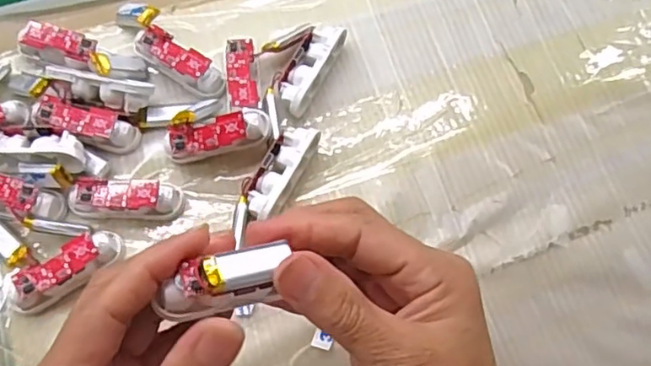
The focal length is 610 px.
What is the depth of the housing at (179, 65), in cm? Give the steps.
Edges: (136, 35), (225, 90)
Actual size: about 6.3 cm
Size in the image = sqrt((225 - 136)^2 + (90 - 35)^2) = 105 px
Depth = focal length * actual size / size in the image = 610 * 6.3 / 105 = 36.6 cm
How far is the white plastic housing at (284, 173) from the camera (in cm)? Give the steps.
Edges: (306, 128), (254, 218)
Actual size: about 5.9 cm
Size in the image = sqrt((306 - 254)^2 + (218 - 128)^2) = 104 px
Depth = focal length * actual size / size in the image = 610 * 5.9 / 104 = 34.6 cm
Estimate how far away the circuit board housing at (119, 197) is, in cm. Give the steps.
Edges: (67, 196), (185, 201)
Actual size: about 6.5 cm
Size in the image = sqrt((185 - 67)^2 + (201 - 196)^2) = 118 px
Depth = focal length * actual size / size in the image = 610 * 6.5 / 118 = 33.6 cm
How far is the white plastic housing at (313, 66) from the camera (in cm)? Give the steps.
Edges: (341, 26), (288, 113)
Actual size: about 6.1 cm
Size in the image = sqrt((341 - 288)^2 + (113 - 26)^2) = 102 px
Depth = focal length * actual size / size in the image = 610 * 6.1 / 102 = 36.5 cm
